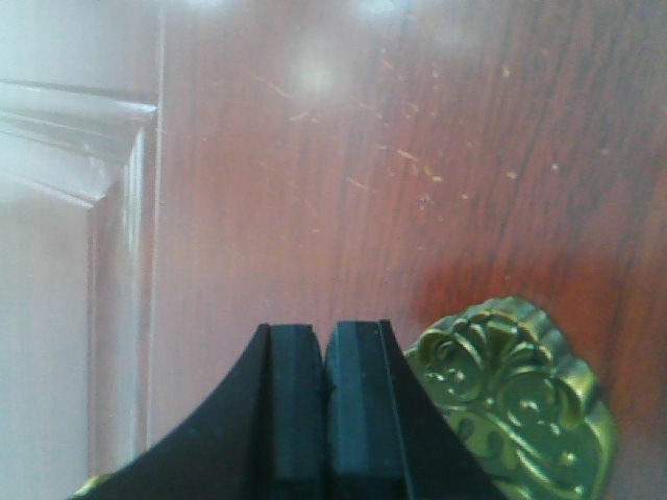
(1) Can you see the ornate brass plate? Return a boolean.
Solution: true
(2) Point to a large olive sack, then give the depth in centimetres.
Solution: I can't spot any large olive sack.
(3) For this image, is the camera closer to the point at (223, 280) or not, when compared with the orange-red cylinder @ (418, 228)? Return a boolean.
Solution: This photo doesn't show any orange-red cylinder.
(4) Tell me the distance from the viewpoint to the point at (595, 369). Roughly is fine. Answer in a sentence.
Solution: From where the picture was taken, the point at (595, 369) is about 12cm away.
